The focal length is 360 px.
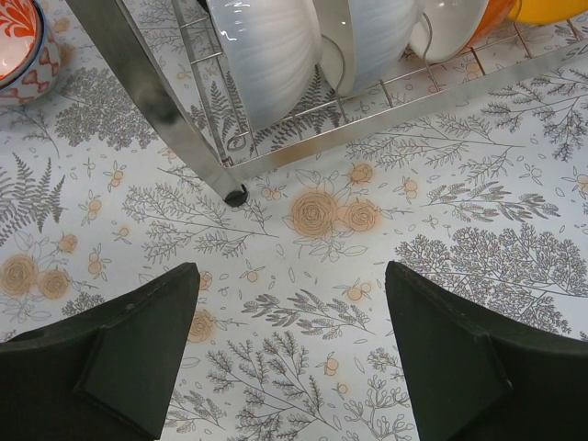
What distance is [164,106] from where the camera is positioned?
19.0 centimetres

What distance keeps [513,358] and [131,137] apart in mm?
375

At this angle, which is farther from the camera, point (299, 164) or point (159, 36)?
point (159, 36)

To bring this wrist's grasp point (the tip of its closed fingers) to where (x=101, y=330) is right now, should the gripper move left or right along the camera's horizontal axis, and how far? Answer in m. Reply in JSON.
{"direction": "left", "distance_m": 0.041}

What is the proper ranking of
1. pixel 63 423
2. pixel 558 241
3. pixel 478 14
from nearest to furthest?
pixel 63 423, pixel 478 14, pixel 558 241

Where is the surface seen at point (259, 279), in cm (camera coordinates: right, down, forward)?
(-3.0, 4.8, 31.5)

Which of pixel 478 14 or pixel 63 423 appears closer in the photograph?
pixel 63 423

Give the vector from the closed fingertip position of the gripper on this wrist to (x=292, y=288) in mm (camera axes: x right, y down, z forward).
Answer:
(0, 35, 161)

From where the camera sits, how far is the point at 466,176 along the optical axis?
1.026 ft

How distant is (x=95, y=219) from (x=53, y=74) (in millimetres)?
149

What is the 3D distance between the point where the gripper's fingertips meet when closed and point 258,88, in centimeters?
12.8

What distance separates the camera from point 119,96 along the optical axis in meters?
0.371

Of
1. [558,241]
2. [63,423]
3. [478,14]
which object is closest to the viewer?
[63,423]

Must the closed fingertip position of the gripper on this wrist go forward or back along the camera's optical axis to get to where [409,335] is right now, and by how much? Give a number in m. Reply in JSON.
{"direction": "back", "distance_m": 0.030}

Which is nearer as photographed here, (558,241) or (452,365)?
(452,365)

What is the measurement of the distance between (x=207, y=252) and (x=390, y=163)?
0.600ft

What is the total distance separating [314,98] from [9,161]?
32.1 cm

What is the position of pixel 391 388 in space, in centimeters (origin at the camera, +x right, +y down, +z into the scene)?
(7.7, 13.0, 28.5)

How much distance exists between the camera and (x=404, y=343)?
12.3 cm

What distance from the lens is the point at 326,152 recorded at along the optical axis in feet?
1.089

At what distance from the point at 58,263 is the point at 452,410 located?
14.40 inches

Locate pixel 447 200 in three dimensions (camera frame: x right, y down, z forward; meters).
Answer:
(0.132, -0.021, 0.310)

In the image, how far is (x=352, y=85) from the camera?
0.251 meters

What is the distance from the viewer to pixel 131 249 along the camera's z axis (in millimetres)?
335

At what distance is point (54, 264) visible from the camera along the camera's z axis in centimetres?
34.0

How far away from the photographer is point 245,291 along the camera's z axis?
0.314 metres

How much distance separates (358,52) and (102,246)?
28.0 centimetres
